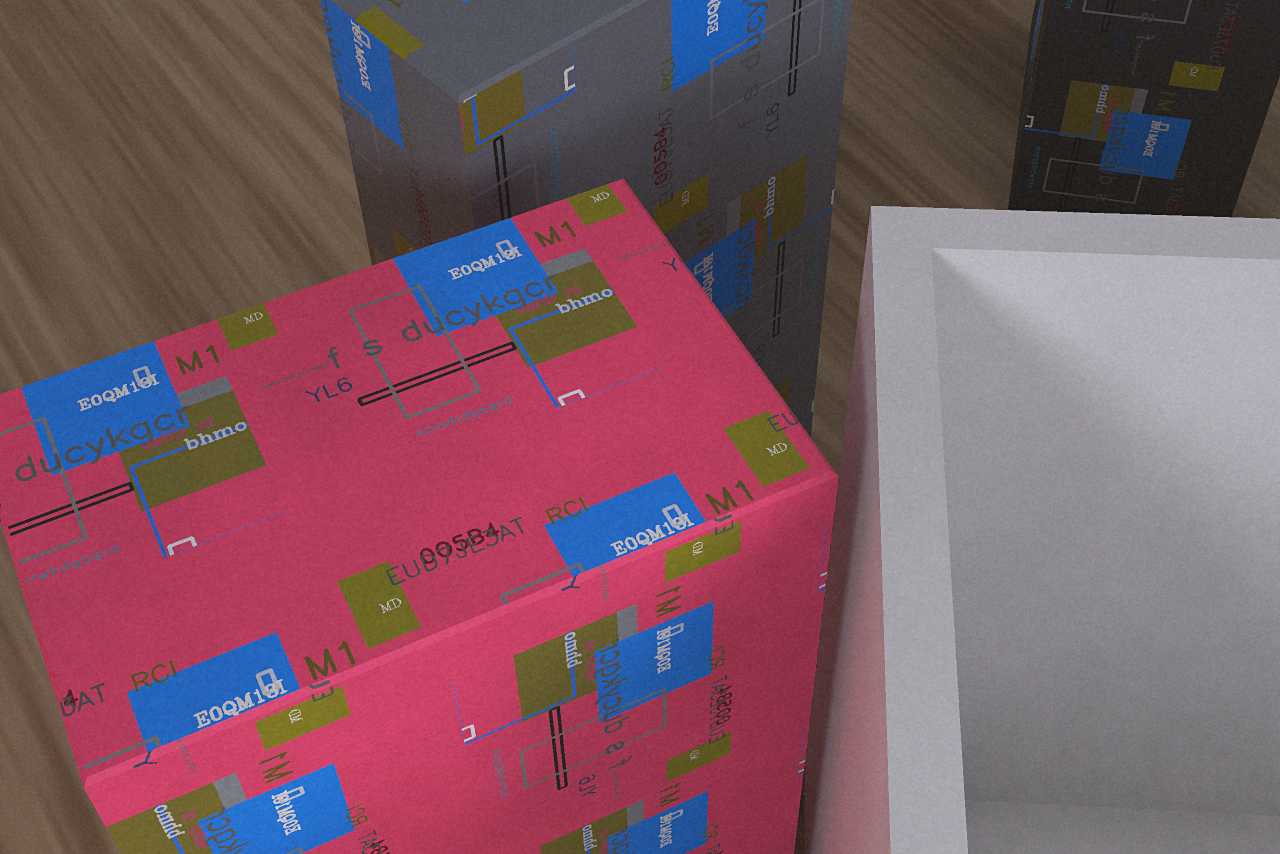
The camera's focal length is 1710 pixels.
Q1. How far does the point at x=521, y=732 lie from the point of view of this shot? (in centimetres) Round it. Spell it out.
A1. twenty-four centimetres

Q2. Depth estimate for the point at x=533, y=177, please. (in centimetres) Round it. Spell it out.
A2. thirty centimetres

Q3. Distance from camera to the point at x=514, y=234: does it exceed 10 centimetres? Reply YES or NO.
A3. YES

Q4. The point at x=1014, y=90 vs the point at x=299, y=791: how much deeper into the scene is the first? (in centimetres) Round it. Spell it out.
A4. thirty centimetres

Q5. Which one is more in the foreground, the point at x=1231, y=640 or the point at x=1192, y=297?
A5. the point at x=1192, y=297

